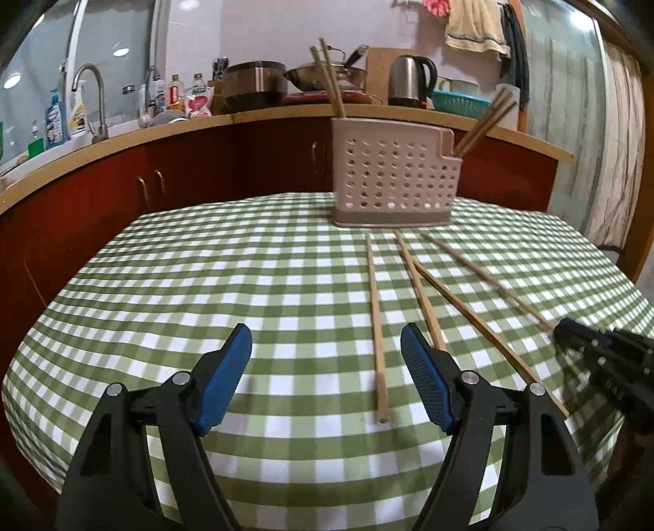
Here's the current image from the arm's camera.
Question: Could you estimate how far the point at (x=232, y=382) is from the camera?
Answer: 89 millimeters

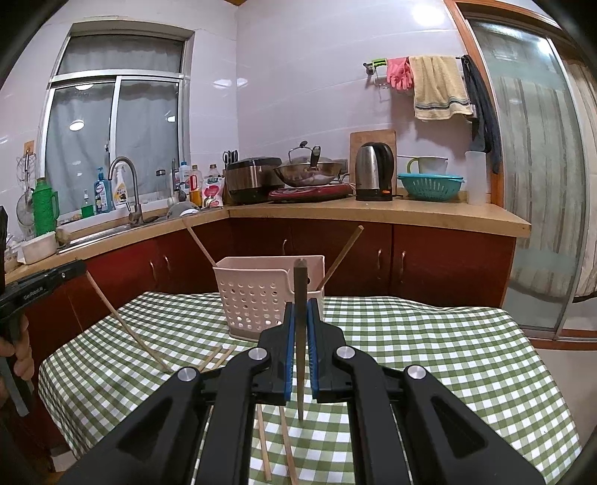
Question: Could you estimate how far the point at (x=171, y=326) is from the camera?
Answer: 446 millimeters

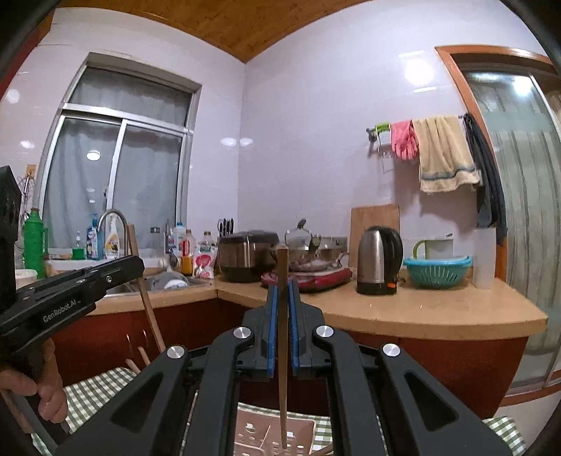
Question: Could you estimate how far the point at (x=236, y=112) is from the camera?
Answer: 1733 millimeters

